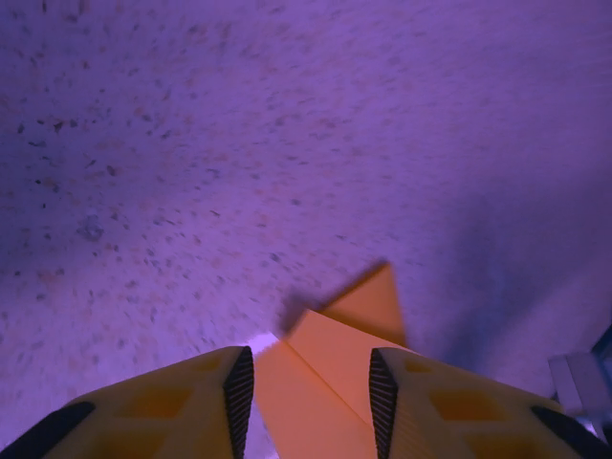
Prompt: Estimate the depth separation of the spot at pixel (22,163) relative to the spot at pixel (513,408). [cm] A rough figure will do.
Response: 5 centimeters

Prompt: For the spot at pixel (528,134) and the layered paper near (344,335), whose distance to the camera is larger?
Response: The spot at pixel (528,134)

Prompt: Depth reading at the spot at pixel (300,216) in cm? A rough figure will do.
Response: 17 centimeters

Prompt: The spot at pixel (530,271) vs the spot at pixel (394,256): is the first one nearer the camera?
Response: No

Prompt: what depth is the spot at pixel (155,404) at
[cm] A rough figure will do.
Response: 7 centimeters

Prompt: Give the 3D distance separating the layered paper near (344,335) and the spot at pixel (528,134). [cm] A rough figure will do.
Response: 24 centimeters

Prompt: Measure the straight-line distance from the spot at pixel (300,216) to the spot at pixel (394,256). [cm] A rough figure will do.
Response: 7 centimeters

